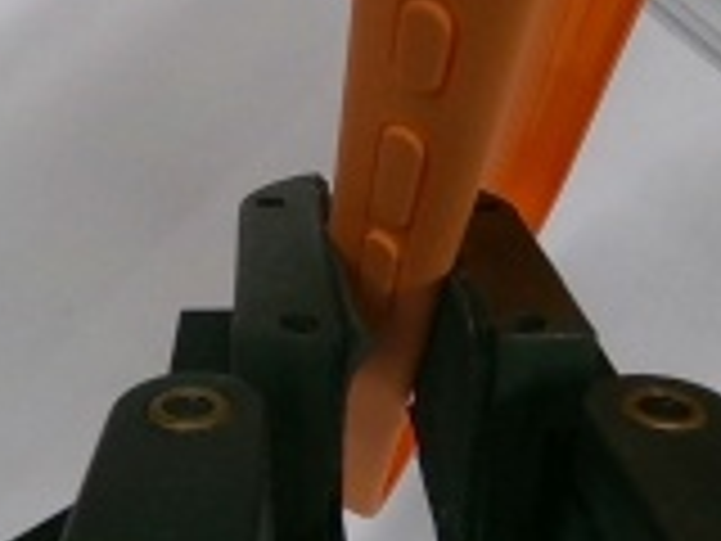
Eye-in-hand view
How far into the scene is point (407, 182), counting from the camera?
0.084 metres
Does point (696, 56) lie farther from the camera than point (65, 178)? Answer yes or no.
yes
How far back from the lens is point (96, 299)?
0.221 metres
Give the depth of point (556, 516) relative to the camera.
0.085 metres
